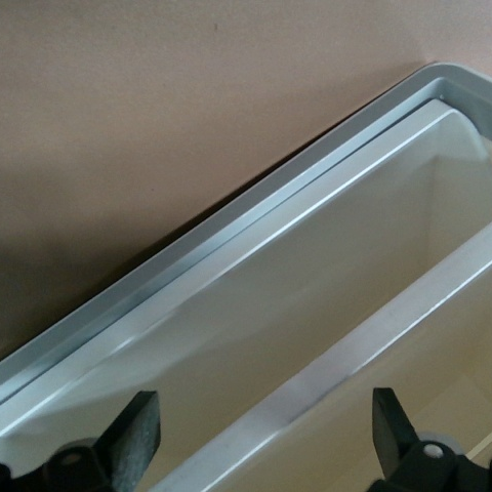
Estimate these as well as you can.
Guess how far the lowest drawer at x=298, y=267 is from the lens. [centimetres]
about 19 cm
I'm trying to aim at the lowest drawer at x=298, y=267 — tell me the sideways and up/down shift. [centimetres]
1 cm to the right / 5 cm up
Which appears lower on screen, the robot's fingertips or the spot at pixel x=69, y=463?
the spot at pixel x=69, y=463
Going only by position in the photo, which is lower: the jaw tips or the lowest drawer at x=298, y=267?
the jaw tips
